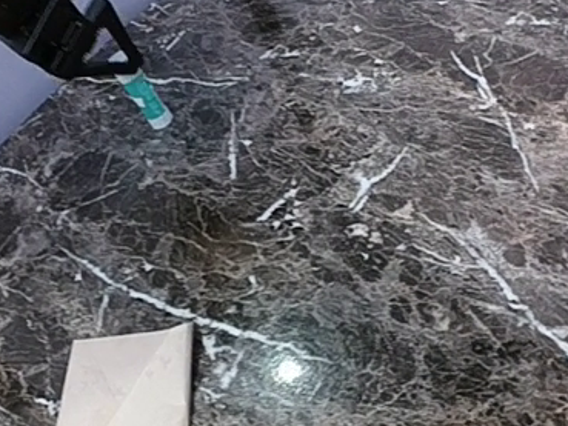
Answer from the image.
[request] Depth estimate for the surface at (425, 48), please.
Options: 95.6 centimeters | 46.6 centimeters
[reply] 46.6 centimeters
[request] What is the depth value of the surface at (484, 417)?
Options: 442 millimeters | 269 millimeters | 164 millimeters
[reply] 269 millimeters
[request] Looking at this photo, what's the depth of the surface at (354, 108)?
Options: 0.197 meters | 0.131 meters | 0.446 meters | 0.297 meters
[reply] 0.446 meters
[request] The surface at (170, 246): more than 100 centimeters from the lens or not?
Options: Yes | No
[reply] No
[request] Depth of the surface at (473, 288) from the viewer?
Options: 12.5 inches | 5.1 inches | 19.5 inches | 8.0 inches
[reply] 12.5 inches
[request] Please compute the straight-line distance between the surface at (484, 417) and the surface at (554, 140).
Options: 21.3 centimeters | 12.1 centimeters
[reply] 21.3 centimeters
